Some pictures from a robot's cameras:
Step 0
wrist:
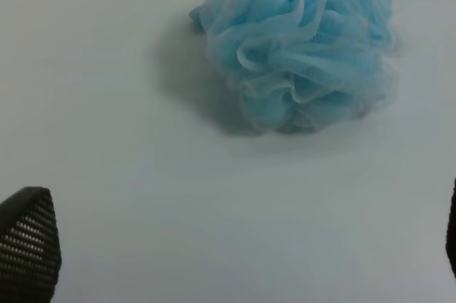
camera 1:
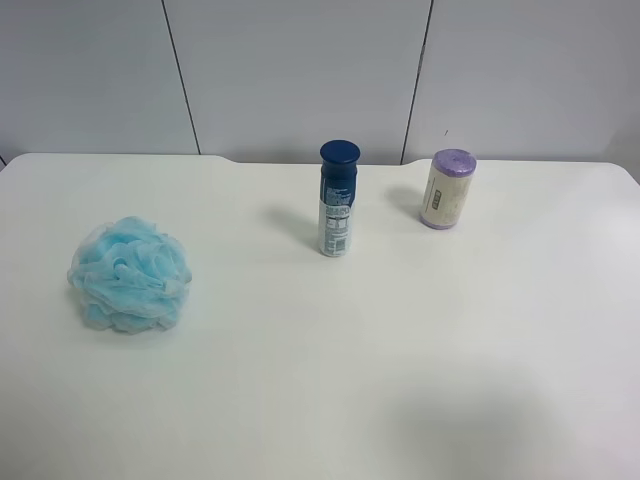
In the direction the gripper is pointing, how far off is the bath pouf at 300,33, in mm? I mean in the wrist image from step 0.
roughly 230mm
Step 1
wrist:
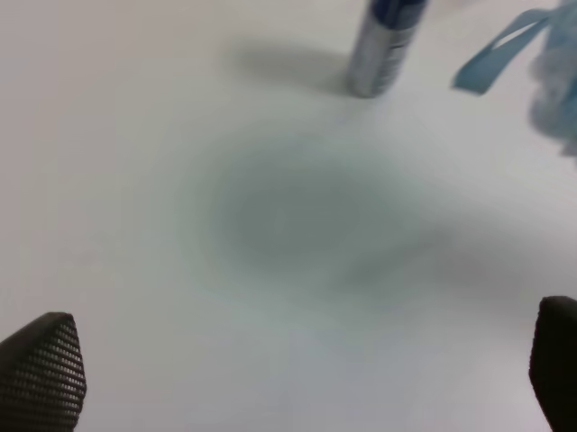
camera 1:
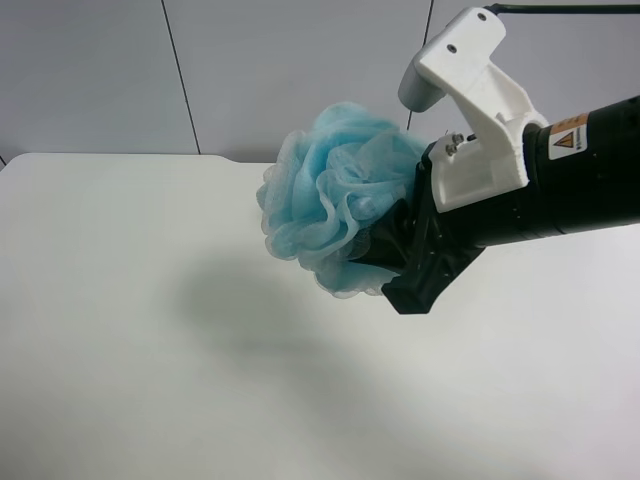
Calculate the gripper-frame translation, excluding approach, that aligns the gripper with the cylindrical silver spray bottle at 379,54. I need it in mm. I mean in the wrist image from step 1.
right: 80mm / up: 9mm
